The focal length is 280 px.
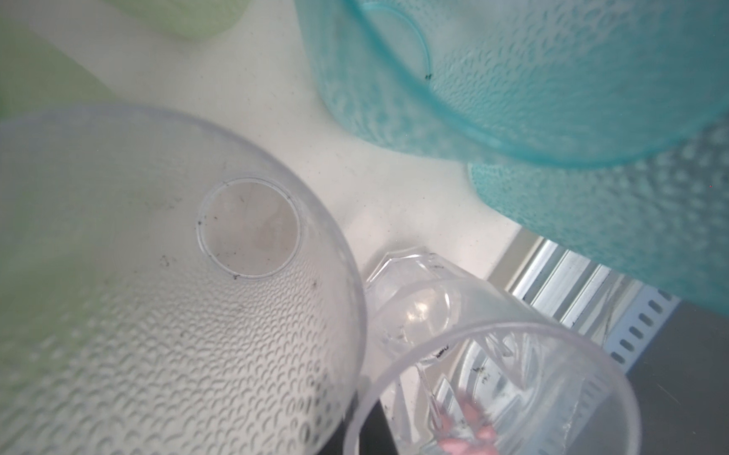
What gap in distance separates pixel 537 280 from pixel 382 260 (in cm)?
10.7

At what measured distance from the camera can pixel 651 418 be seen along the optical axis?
0.236 m

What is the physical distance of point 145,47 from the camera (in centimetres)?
11.7

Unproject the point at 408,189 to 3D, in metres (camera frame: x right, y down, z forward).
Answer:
(0.023, -0.019, 0.152)

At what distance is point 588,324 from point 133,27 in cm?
30.4

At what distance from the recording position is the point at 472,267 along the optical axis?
171 mm

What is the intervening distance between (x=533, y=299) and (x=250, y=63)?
8.14 inches

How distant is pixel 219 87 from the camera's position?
0.410ft

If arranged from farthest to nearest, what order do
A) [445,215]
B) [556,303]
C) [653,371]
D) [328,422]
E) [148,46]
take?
[653,371], [556,303], [445,215], [148,46], [328,422]

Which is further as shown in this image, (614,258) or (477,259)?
(477,259)

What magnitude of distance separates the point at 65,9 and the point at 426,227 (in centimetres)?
17.9

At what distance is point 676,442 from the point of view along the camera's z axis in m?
0.250

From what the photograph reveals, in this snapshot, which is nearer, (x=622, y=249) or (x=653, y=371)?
(x=622, y=249)

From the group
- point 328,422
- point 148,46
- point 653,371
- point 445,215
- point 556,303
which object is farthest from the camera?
point 653,371

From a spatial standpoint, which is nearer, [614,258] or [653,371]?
[614,258]

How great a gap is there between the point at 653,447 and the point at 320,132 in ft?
1.199

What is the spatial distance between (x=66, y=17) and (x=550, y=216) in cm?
19.9

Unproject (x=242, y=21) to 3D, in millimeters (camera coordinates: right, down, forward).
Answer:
(-53, -84, 122)

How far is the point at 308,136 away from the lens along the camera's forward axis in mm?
137

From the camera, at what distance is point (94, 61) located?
0.373 ft

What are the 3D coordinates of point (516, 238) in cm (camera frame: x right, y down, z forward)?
(9.3, 0.7, 17.4)

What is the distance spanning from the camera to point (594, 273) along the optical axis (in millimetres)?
195

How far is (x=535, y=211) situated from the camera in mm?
111
